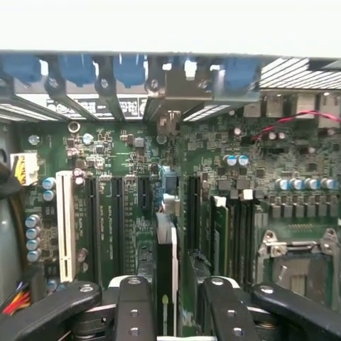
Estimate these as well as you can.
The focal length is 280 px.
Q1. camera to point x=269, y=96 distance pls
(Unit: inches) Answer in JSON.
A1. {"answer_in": 8.5}

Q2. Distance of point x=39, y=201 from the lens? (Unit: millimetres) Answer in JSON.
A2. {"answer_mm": 219}

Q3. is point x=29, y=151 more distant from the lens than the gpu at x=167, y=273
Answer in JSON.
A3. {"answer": true}

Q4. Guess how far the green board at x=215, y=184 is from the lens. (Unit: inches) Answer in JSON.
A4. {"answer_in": 9.3}

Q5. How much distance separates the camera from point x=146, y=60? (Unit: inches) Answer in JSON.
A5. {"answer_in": 4.3}

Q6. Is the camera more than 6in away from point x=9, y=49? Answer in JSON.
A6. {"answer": false}

